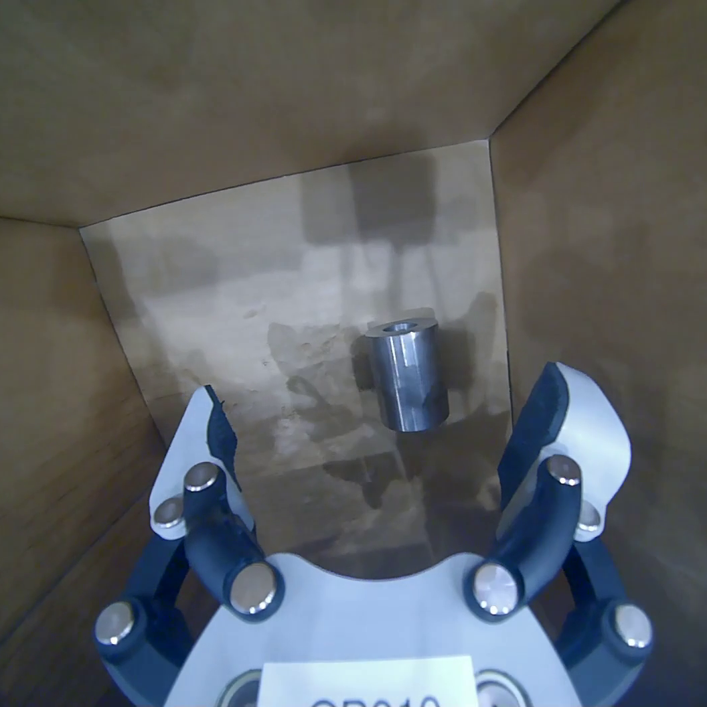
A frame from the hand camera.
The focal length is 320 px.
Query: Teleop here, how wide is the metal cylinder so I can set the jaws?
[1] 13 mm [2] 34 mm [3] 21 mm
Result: 2
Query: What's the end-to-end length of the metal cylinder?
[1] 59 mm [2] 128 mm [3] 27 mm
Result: 1
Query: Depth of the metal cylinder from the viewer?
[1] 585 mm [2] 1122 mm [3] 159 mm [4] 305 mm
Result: 3
